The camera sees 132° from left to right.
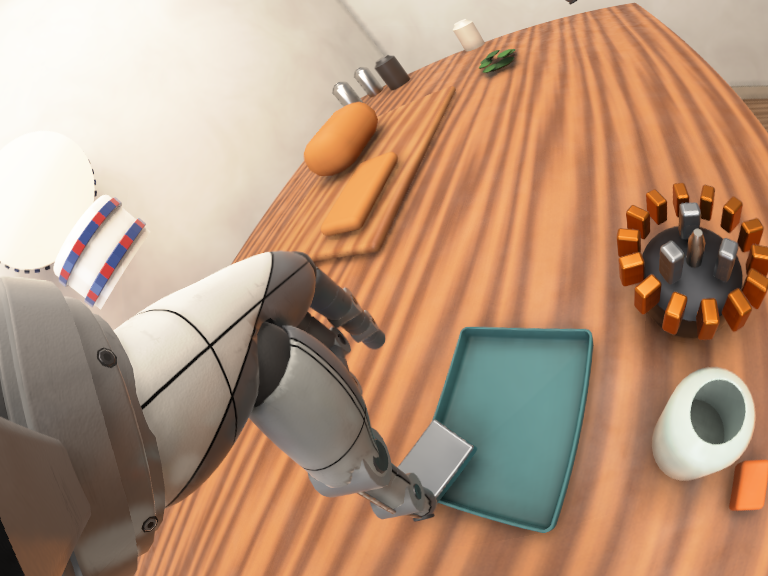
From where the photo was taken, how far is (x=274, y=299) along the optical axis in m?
0.094

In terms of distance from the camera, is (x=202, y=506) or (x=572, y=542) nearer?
(x=572, y=542)

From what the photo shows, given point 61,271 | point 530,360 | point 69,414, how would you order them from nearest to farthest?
1. point 69,414
2. point 530,360
3. point 61,271

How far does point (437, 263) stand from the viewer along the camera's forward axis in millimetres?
465

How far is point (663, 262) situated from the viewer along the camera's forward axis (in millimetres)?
199

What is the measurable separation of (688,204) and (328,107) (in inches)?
69.31

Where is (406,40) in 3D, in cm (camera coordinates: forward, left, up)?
(181.0, -15.1, 166.0)

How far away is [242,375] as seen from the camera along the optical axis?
0.068m

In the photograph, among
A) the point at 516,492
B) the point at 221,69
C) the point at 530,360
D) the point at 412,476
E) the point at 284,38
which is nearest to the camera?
the point at 412,476

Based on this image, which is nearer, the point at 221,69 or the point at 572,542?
the point at 572,542

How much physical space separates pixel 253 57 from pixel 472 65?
103.8cm

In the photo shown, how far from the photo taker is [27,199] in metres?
0.508

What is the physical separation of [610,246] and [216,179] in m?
1.307

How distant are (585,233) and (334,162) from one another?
621mm

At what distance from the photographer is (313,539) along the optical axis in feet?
1.012

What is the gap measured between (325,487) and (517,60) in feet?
3.433

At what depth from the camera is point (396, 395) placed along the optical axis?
375mm

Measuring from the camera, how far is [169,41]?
922 millimetres

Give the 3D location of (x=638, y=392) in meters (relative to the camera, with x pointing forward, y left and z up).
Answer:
(0.219, -0.219, -0.090)

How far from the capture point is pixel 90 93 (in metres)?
0.723

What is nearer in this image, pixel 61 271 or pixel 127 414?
pixel 127 414

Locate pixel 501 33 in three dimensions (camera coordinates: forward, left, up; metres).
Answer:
(1.542, -0.721, 1.561)

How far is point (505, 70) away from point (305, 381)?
0.976 meters
